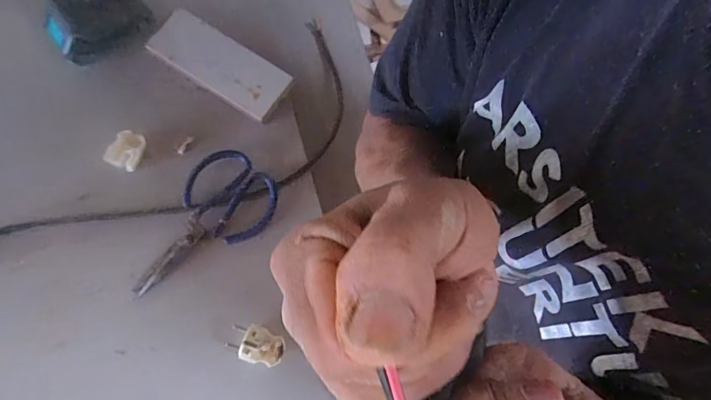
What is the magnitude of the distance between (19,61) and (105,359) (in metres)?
0.367

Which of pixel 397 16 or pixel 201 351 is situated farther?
pixel 397 16

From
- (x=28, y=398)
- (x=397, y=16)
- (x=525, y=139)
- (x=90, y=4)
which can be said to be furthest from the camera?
(x=397, y=16)

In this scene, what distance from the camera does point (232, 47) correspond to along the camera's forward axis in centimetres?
55.5

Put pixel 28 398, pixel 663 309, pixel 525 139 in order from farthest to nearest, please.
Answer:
1. pixel 28 398
2. pixel 525 139
3. pixel 663 309

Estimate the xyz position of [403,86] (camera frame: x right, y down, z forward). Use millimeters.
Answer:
(36, -85, 340)

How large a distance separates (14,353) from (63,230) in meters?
0.134

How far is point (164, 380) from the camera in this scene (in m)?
0.486

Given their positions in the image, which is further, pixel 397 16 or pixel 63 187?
pixel 397 16

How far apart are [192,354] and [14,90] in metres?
0.381

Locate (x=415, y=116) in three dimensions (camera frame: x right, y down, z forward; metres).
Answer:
(0.044, -0.061, 0.333)

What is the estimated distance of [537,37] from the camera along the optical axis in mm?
226

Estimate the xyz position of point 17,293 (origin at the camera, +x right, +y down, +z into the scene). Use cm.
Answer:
(-36.4, 10.1, 48.4)

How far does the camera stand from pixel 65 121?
0.542m

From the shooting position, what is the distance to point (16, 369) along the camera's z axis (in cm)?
46.4

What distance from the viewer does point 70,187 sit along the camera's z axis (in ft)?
1.740

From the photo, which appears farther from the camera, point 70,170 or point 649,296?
point 70,170

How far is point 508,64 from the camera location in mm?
242

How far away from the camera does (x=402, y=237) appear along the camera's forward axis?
12.5 cm

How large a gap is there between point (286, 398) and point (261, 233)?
185 mm

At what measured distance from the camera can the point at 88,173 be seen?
1.766 feet

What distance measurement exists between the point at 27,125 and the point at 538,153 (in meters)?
0.574

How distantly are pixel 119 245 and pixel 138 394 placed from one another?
6.40 inches
